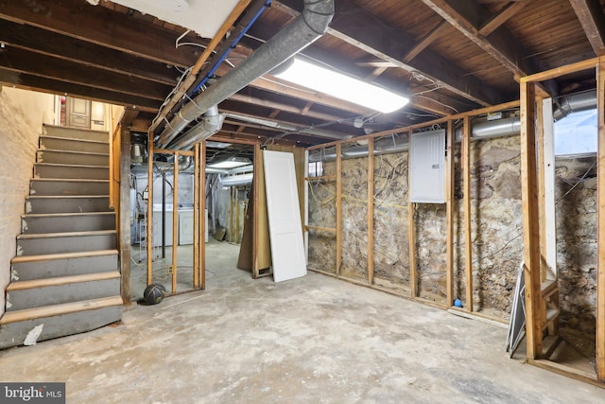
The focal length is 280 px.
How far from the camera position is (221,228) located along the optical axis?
8688 mm

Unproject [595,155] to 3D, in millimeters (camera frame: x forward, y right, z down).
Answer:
(2396, 2542, -402)

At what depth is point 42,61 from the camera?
213 centimetres

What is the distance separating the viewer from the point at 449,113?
3125 millimetres

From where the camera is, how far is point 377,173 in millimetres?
4145

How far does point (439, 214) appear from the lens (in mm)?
3471

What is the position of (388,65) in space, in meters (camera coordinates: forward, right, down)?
(2.08, 0.65, -1.03)

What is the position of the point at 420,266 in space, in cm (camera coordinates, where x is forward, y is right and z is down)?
(364, 155, 85)

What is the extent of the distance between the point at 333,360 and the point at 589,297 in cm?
241

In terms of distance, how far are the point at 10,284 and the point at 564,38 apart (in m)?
5.08

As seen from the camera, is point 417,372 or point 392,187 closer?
point 417,372

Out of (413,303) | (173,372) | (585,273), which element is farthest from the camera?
(413,303)

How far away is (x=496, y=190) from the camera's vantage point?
3020 mm

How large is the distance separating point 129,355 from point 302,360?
4.67 feet

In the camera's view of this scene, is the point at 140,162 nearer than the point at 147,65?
No

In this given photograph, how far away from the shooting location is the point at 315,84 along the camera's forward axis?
219 cm

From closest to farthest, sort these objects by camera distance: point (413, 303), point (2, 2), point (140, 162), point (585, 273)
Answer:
point (2, 2) < point (585, 273) < point (413, 303) < point (140, 162)

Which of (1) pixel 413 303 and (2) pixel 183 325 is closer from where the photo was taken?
(2) pixel 183 325

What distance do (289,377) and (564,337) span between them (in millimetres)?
2568

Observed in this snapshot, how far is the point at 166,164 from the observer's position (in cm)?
491

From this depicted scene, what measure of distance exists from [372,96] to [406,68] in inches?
19.9

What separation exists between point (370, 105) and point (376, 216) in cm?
192

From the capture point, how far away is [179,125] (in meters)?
2.71
